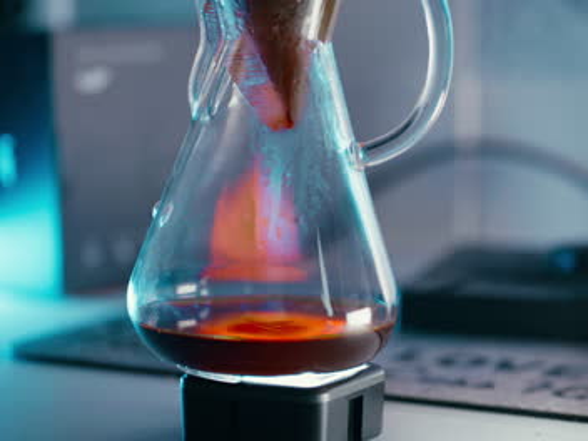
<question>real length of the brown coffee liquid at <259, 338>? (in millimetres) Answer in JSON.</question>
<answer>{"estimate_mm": 119}</answer>
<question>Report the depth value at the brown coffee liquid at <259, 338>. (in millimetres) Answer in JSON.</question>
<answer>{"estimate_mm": 815}</answer>
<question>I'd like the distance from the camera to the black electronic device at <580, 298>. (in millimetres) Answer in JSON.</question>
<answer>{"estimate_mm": 1112}</answer>
